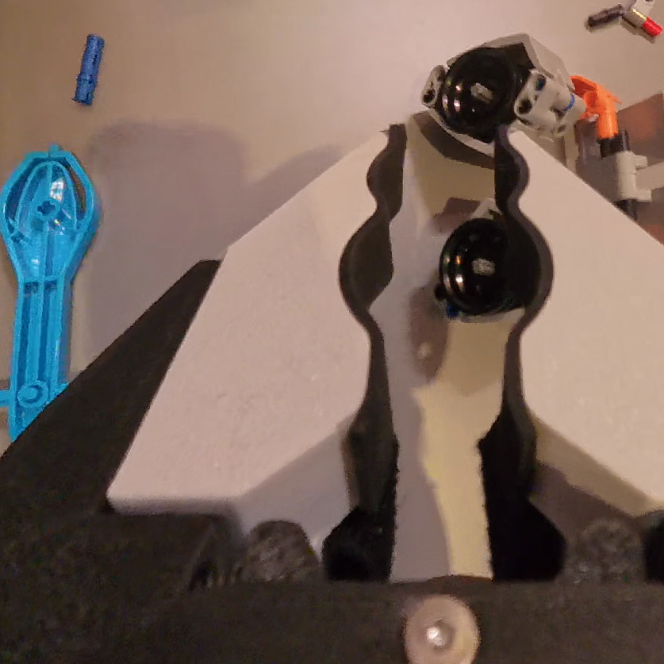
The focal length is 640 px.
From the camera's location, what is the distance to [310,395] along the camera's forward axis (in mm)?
78

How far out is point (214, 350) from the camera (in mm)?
85

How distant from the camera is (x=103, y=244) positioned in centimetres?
22.0

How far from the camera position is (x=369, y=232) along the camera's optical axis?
0.100 metres

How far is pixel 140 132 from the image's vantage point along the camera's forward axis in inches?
8.71

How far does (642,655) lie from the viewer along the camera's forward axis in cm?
5.1

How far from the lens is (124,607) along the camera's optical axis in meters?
0.065

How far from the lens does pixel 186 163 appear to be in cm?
22.2

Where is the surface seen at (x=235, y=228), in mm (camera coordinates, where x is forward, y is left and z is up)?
(223, 31, 37)

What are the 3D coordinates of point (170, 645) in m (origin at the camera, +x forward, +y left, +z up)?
(0.058, 0.011, -0.023)

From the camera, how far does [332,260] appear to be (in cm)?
9.4
